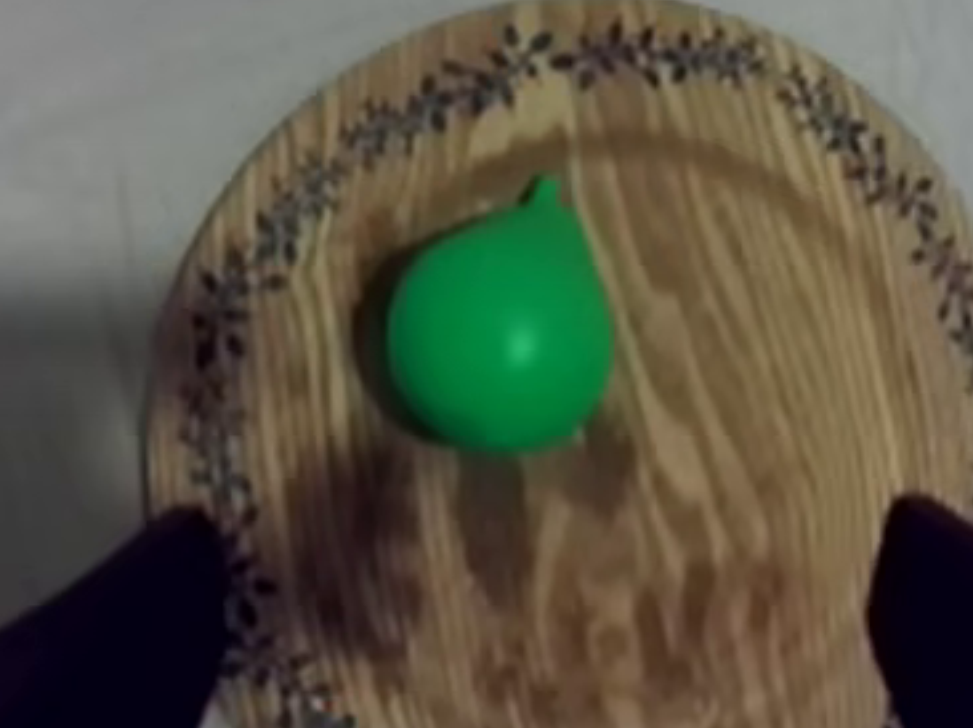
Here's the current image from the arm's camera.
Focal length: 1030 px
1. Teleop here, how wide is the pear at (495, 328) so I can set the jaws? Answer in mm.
73mm.
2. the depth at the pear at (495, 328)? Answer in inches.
12.0in.
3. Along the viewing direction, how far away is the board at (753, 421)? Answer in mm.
362mm.
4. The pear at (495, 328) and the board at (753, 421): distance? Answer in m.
0.113m.
